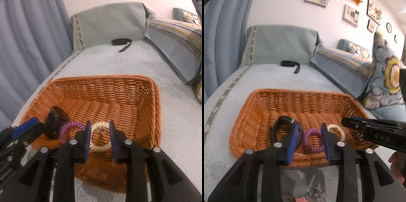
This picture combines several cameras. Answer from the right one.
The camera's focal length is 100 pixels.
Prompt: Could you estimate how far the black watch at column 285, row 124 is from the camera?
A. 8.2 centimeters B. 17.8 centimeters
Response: B.

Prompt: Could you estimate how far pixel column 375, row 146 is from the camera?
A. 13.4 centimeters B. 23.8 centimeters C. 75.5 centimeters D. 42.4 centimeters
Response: A.

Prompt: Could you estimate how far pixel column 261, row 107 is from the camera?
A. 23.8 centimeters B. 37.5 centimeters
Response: A.

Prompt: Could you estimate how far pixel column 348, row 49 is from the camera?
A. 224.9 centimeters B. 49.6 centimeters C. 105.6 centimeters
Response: C.

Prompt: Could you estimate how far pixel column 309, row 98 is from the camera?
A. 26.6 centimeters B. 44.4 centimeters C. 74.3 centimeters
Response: A.

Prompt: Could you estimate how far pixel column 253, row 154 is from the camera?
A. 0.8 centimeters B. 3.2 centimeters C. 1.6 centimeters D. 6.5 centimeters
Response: D.

